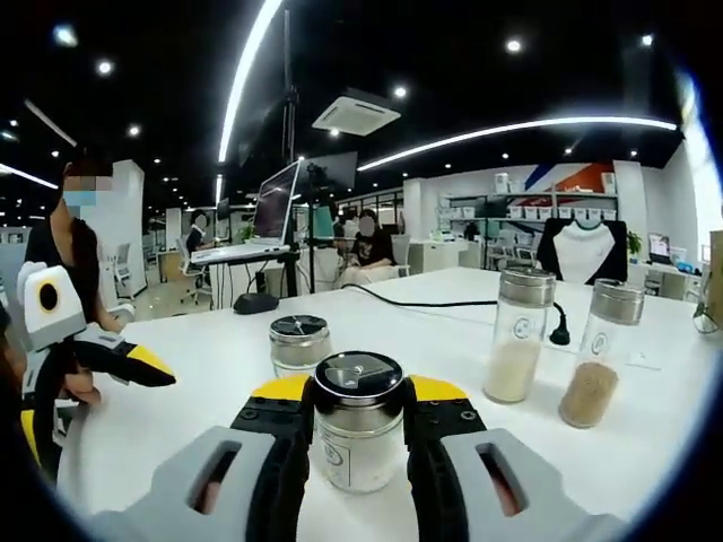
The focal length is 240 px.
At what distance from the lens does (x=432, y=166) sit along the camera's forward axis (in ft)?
16.510

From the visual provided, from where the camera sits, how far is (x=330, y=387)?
0.095 metres

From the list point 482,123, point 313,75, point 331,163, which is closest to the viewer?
point 331,163

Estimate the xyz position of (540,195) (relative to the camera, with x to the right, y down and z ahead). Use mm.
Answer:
(3595, -1499, 3554)

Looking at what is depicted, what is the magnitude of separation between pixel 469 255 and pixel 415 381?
394.6 cm

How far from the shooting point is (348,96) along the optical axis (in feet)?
7.343

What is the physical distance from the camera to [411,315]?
0.431m

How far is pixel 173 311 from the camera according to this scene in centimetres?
250.2

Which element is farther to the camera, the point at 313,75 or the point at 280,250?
the point at 313,75

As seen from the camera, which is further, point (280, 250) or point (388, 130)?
point (388, 130)

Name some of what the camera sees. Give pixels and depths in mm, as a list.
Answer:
- upright seasoning bottle [358,420]: 89 mm
- white table [203,384]: 202 mm

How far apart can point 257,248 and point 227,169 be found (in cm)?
541.0

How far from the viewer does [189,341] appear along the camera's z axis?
29.9cm

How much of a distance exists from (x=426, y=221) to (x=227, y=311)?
558.9cm

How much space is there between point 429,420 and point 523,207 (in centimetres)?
518.9

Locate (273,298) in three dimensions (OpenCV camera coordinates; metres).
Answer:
(-0.180, 0.058, 0.479)

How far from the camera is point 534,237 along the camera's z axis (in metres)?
3.583

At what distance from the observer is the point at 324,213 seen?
1.786 meters
